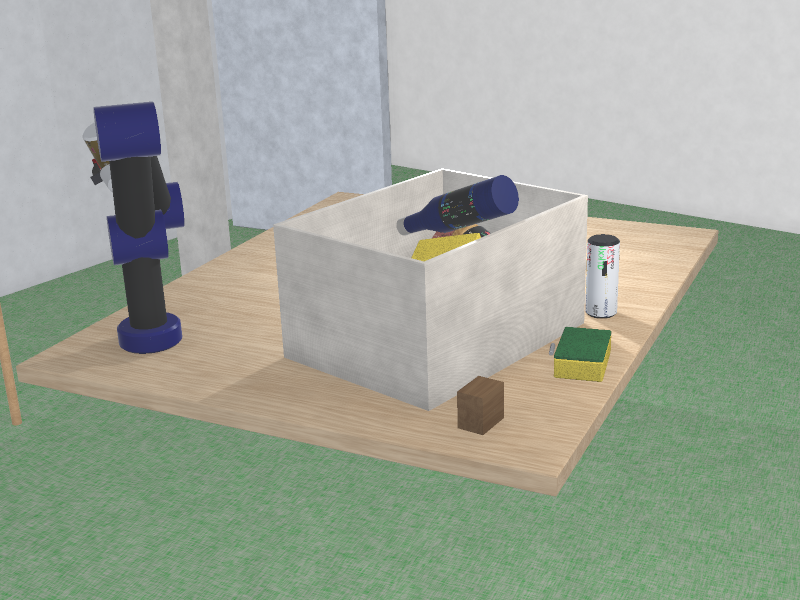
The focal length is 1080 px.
1. What distance separates the sponge at (582, 354) from the camera in cm? A rough figure will do.
159 cm
2. What distance separates the bottle at (464, 207) from the camera in cm? A rough figure will do.
165 cm
3. What distance separates the block at (480, 405) from the camera in cm? A rough figure will do.
144 cm
4. What distance separates the can at (602, 276) from the camera in cm? A rough figure will do.
178 cm
5. What distance separates the spot at pixel (480, 315) from the camera in cm? A rough figure will do.
157 cm
6. What distance separates the spot at pixel (352, 310) from the camera in cm? A rough figure will do.
157 cm
7. Which is the more distant of the spot at pixel (377, 277) and the spot at pixel (173, 60)?
The spot at pixel (173, 60)
8. Estimate depth: the spot at pixel (127, 330). [cm] A rough figure will do.
175 cm
